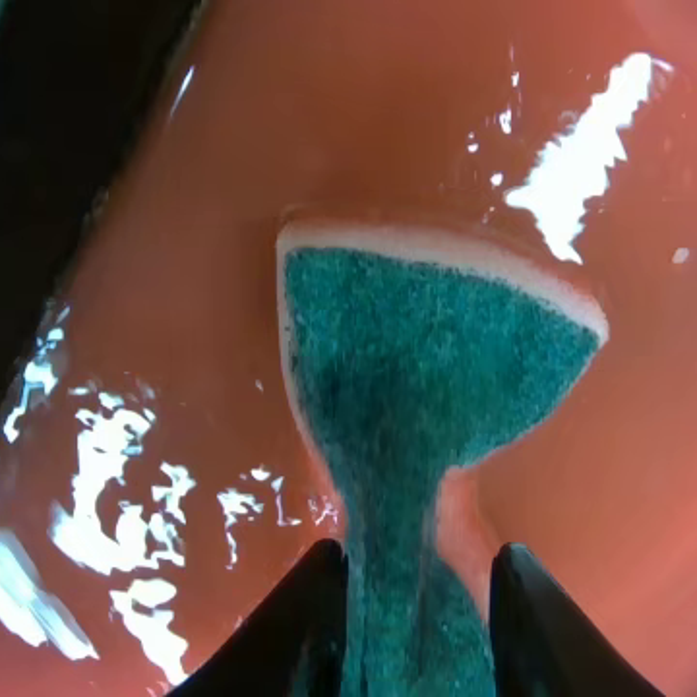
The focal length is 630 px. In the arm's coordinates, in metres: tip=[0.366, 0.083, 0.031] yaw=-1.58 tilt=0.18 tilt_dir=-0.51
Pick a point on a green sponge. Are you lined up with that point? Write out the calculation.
Green sponge: pixel (438, 357)
Where the gripper would land: (403, 492)
Gap right in the picture ≈ 0.006 m
Gap up in the picture ≈ 0.025 m
Picture right, in the arm's axes = (cos(yaw), sin(yaw)) = (cos(-1.58), sin(-1.58)) = (-0.009, -1.000)
Picture up, in the arm's axes = (-sin(yaw), cos(yaw)) = (1.000, -0.009)
Move = gap right × picture right + gap up × picture up = 0.006 × (-0.009, -1.000) + 0.025 × (1.000, -0.009) = (0.025, -0.006) m
Goal = tip + move = (0.366, 0.083) + (0.025, -0.006) = (0.391, 0.077) m
Length of the move = √(0.025² + (-0.006)²) = 0.026 m
Lined up (within 0.02 m)? 0.026 ≥ 0.02, so no
